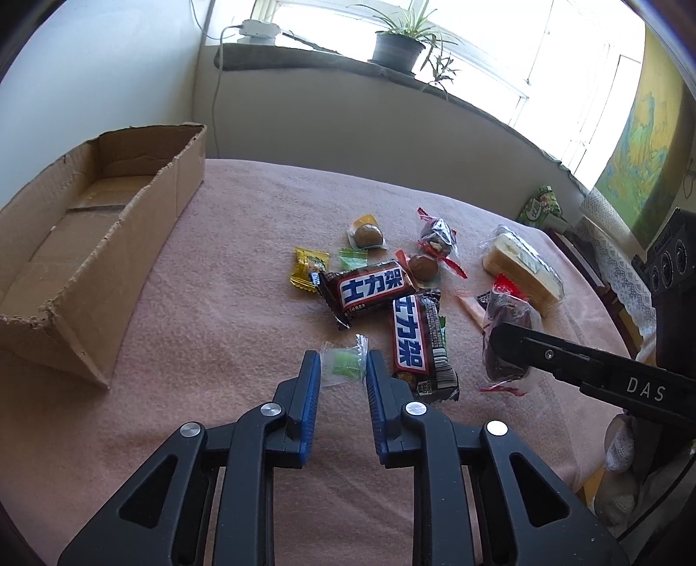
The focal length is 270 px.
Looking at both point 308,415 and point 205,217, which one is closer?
point 308,415

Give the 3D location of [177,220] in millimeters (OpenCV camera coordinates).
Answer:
(-144, -60, 196)

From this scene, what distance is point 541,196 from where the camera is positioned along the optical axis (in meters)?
0.775

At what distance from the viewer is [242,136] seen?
0.577 meters

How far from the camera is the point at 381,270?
0.595 feet

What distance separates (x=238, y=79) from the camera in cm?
47.0

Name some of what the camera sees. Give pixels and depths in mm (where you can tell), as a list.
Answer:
- chocolate bar [418, 340]: 146 mm
- cardboard box [87, 261]

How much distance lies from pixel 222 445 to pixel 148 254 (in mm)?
138

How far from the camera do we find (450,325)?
7.59 inches

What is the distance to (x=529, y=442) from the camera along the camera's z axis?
13.0cm

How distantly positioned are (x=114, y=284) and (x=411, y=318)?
0.548 feet

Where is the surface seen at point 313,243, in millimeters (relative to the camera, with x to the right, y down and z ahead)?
(-25, -38, 218)

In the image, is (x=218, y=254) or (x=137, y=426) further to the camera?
(x=218, y=254)

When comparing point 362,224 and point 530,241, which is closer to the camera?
point 362,224

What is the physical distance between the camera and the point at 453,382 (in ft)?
0.425

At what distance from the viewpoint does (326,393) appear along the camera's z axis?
13.1cm

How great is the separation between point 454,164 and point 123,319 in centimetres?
86.0
